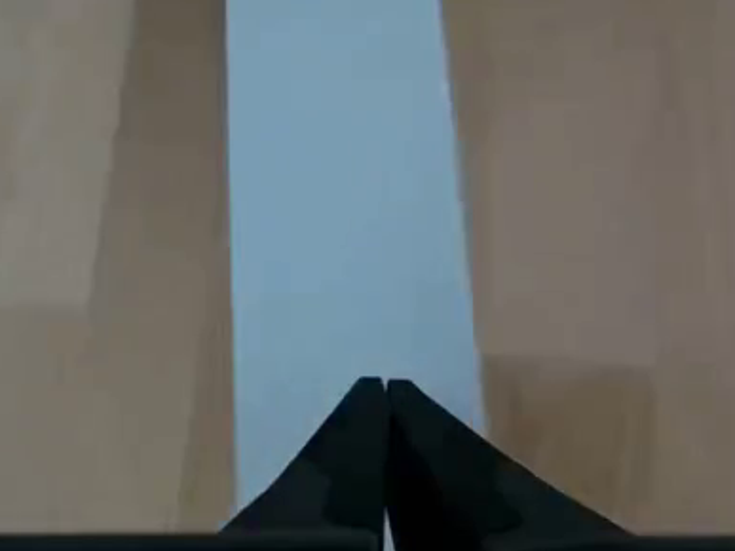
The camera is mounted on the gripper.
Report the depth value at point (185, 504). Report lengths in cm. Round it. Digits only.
18

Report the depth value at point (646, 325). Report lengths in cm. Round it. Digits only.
17

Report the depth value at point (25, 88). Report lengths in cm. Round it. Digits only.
24

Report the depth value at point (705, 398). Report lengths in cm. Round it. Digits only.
16

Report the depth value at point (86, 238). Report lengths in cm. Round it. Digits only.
22

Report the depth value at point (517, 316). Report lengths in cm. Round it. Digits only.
18

